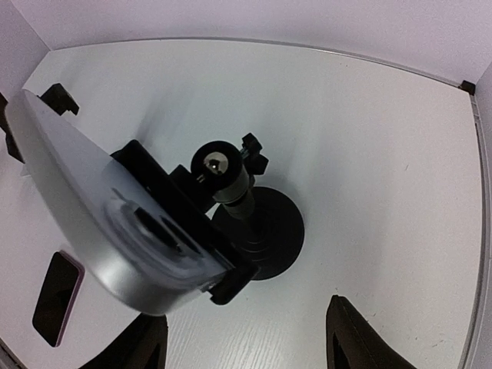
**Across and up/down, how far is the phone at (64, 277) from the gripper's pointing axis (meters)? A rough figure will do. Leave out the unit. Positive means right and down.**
-0.26, 0.18

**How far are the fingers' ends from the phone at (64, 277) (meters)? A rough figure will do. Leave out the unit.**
0.36

